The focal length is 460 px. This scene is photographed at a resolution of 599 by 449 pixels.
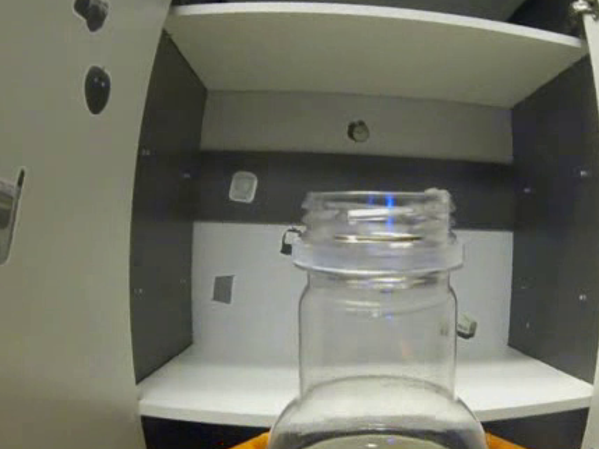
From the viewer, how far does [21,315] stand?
21.5 centimetres

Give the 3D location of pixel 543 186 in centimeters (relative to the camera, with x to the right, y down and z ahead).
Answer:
(31.5, -6.0, 51.6)

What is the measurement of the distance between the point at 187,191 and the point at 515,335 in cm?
52.1

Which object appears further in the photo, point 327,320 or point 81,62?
point 81,62

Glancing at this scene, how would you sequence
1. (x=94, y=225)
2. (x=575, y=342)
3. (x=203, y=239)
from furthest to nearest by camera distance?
1. (x=203, y=239)
2. (x=575, y=342)
3. (x=94, y=225)

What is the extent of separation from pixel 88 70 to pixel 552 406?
509 millimetres

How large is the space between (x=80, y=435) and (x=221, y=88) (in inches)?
21.95

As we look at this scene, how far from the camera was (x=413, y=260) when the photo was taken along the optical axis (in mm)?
90

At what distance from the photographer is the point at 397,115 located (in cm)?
64.0

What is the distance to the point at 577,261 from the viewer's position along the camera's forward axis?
421mm

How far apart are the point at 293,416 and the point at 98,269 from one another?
26.4cm

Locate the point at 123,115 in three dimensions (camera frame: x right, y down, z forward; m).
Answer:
(-0.150, -0.103, 0.344)

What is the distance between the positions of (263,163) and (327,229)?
0.56m

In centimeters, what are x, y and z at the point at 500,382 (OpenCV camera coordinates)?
(21.3, 19.7, 42.1)

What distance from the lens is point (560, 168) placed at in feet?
1.54

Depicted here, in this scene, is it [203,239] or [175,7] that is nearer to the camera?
[175,7]

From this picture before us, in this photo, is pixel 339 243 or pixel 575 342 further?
pixel 575 342

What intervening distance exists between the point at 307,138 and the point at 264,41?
7.81 inches

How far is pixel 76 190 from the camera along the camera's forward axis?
0.924ft

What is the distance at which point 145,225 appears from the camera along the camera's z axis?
449 millimetres

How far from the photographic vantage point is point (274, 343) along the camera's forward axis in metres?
0.62

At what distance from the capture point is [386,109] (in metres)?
0.64

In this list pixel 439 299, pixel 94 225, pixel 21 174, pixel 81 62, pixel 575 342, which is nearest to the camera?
pixel 439 299
